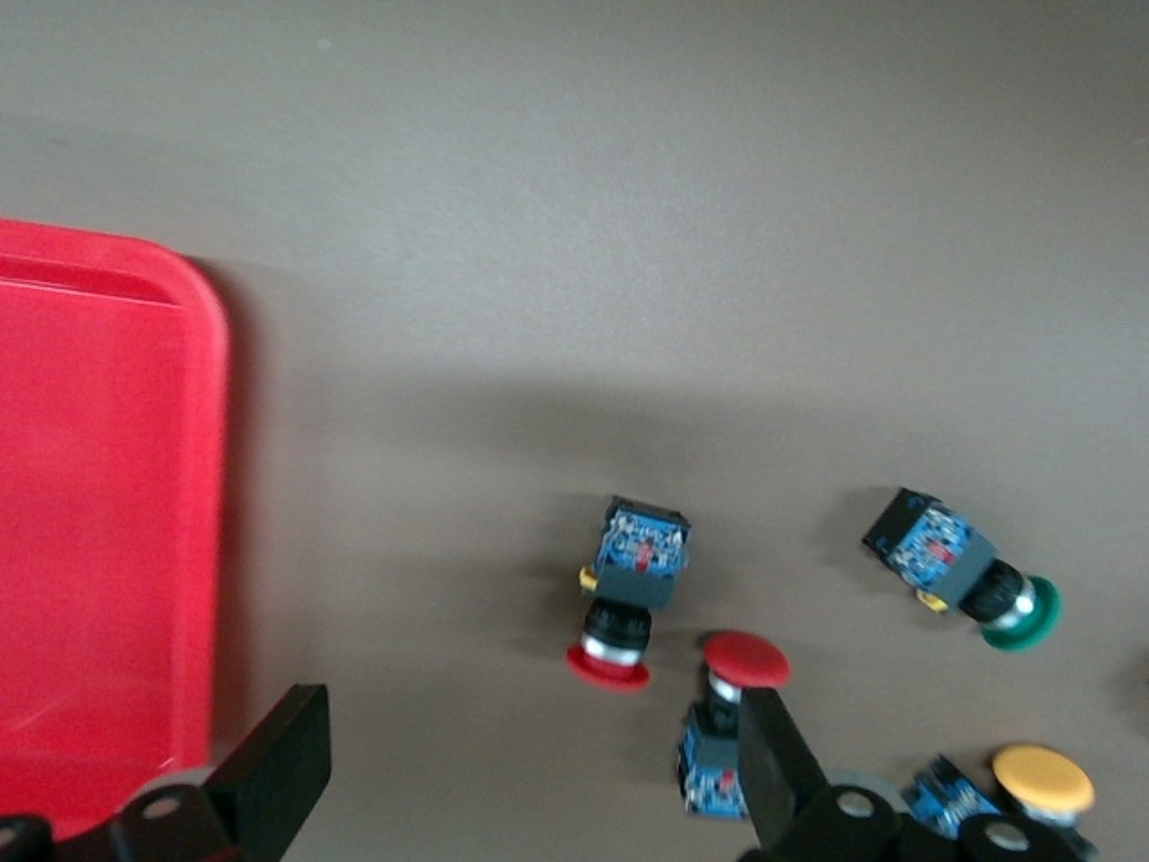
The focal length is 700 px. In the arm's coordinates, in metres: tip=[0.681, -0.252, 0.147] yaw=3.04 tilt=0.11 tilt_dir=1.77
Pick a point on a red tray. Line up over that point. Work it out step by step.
Red tray: pixel (114, 331)
Going straight down, the gripper lands at: (546, 509)
Offset right in the picture ~ -0.184 m
Offset up in the picture ~ 0.085 m
Picture right, in the arm's axes = (cos(yaw), sin(yaw)) = (cos(3.04), sin(3.04)) = (-0.995, 0.101)
Picture up, in the arm's axes = (-sin(yaw), cos(yaw)) = (-0.101, -0.995)
Move = offset right * picture right + offset up * picture up = -0.184 * (-0.995, 0.101) + 0.085 * (-0.101, -0.995) = (0.174, -0.103) m
Target = tip + move = (0.681, -0.252) + (0.174, -0.103) = (0.855, -0.355) m
Length of the move = sqrt(0.174**2 + (-0.103)**2) = 0.202 m
Lined up before the move (within 0.02 m)? 0.202 >= 0.02, so no
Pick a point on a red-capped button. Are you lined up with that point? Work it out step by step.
Red-capped button: pixel (744, 659)
Going straight down, the gripper lands at: (546, 509)
Offset right in the picture ~ 0.087 m
Offset up in the picture ~ -0.066 m
Picture right, in the arm's axes = (cos(yaw), sin(yaw)) = (cos(3.04), sin(3.04)) = (-0.995, 0.101)
Picture up, in the arm's axes = (-sin(yaw), cos(yaw)) = (-0.101, -0.995)
Move = offset right * picture right + offset up * picture up = 0.087 * (-0.995, 0.101) + (-0.066) * (-0.101, -0.995) = (-0.080, 0.074) m
Target = tip + move = (0.681, -0.252) + (-0.080, 0.074) = (0.601, -0.178) m
Length of the move = sqrt((-0.080)**2 + 0.074**2) = 0.109 m
Lined up (within 0.02 m)? 0.109 >= 0.02, so no
